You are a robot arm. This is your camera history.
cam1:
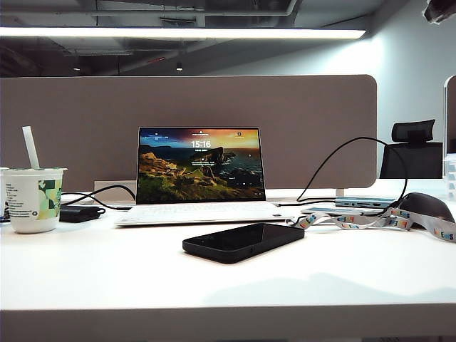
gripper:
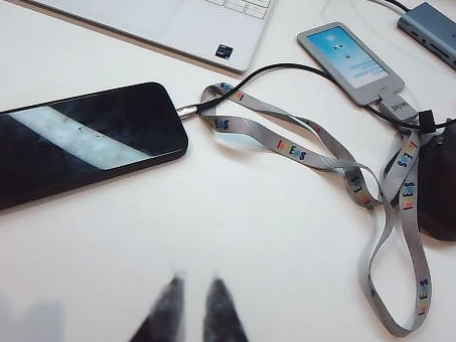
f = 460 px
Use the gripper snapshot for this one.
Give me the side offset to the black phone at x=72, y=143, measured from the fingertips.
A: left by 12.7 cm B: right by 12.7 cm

A

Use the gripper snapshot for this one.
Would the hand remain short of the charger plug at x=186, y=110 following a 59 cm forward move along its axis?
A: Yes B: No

B

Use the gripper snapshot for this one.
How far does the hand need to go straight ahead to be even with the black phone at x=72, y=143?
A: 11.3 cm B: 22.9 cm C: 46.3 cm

B

